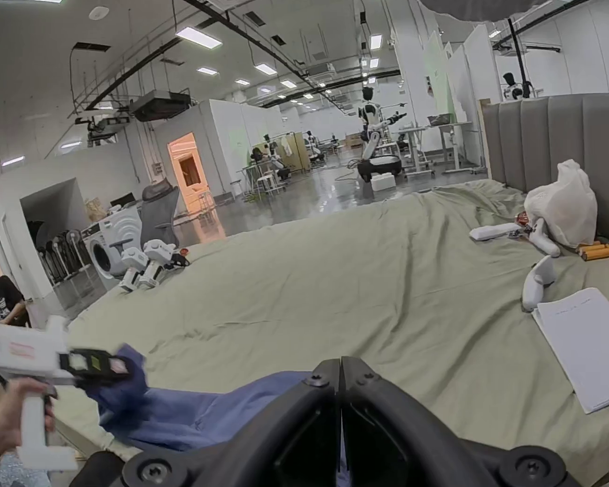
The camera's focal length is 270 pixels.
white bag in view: Yes.
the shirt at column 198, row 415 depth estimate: 0.35 metres.
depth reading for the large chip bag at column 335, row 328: Not found.
